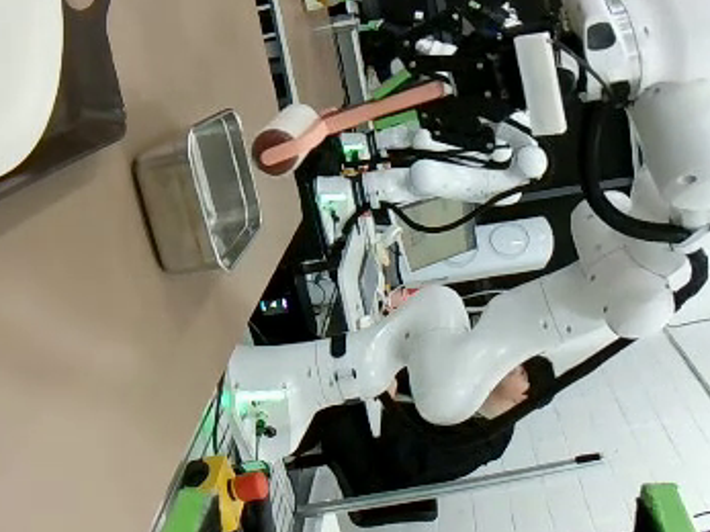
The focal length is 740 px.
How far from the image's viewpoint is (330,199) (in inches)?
91.86

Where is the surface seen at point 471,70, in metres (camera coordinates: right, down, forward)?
(0.096, -0.165, 0.605)

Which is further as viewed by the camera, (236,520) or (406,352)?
(406,352)

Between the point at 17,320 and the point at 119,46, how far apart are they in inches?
11.94

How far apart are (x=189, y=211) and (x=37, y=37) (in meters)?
0.21

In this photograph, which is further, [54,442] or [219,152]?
[219,152]

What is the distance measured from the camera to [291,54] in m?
2.15

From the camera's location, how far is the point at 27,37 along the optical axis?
0.41 meters

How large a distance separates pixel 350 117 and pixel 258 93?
0.49m

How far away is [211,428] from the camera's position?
3.422 feet

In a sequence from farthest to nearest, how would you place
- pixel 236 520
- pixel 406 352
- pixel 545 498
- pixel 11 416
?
pixel 545 498 → pixel 406 352 → pixel 236 520 → pixel 11 416

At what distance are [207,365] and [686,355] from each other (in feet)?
14.28

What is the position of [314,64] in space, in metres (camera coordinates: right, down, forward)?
(-0.147, -0.694, 2.502)

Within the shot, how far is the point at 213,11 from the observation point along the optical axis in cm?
91.8

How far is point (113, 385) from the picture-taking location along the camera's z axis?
0.50 meters

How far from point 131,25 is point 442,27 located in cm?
28.0

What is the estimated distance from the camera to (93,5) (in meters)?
0.50

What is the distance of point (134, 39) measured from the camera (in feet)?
2.09

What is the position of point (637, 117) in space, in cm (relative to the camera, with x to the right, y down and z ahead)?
(25.8, -13.9, 64.1)

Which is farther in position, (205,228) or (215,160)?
(215,160)

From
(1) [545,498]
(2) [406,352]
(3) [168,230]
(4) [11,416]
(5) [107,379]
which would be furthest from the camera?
(1) [545,498]

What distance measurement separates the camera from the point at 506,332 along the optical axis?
3.343 ft

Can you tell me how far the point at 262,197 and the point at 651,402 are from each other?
3.69m
